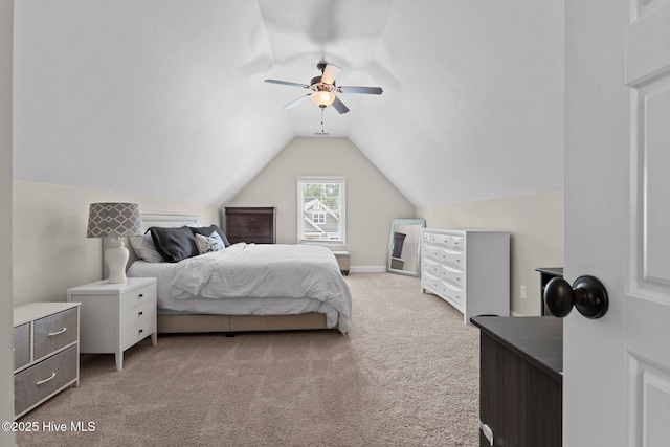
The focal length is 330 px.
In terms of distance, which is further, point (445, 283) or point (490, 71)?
point (445, 283)

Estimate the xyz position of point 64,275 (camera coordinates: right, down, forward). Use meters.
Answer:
(-2.10, 0.41, 2.54)

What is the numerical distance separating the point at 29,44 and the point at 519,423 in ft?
8.40

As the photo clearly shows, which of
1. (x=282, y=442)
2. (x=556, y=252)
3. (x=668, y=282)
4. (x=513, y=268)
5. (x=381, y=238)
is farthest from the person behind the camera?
(x=381, y=238)

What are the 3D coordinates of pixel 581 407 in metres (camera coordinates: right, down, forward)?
(0.41, 0.31, 0.54)

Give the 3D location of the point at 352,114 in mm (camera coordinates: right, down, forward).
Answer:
(295, -1860, 5582)

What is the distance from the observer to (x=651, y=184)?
0.44m

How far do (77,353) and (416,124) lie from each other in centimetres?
387

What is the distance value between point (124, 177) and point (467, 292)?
360 cm

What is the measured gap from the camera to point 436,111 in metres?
3.43

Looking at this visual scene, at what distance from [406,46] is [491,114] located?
1040mm

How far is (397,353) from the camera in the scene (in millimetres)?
2621

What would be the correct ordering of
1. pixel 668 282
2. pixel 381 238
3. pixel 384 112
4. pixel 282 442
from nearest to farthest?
pixel 668 282 < pixel 282 442 < pixel 384 112 < pixel 381 238

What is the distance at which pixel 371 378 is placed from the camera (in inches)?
86.6

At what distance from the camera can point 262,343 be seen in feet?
9.41

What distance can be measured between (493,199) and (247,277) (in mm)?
2862

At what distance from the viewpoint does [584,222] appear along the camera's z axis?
1.78 feet

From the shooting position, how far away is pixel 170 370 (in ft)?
7.70

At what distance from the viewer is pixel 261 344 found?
2.84m

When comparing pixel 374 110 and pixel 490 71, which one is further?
pixel 374 110

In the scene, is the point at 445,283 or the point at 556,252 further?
the point at 445,283

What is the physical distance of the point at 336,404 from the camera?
6.21ft

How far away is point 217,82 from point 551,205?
3304mm
